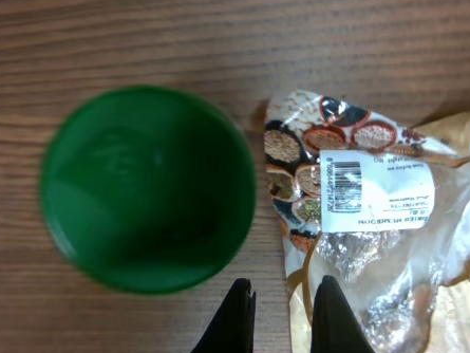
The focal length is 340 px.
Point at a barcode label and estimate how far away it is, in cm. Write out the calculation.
Pixel: (345, 169)
Edges: (347, 162), (347, 211)
Size in pixels = 211 - 162 = 49 px
True size ≈ 2.2 cm
Distance = focal length × true size / size in pixels = 340 × 2.2 / 49 = 15.3 cm
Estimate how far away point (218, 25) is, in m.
0.175
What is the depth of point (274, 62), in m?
0.180
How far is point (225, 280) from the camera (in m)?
0.198
